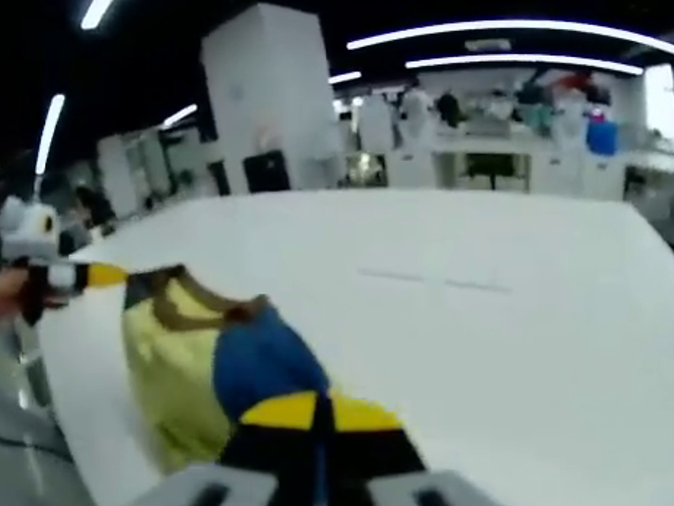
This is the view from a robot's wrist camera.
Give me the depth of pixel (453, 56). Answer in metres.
~5.044 m.
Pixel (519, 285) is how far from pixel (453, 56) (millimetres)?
~6499 mm.
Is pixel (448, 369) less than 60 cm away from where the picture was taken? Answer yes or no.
Yes.
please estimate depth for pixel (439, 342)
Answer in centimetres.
~37.6 cm.
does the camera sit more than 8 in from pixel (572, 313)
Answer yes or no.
Yes.
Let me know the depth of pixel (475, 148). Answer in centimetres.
~213.9 cm.
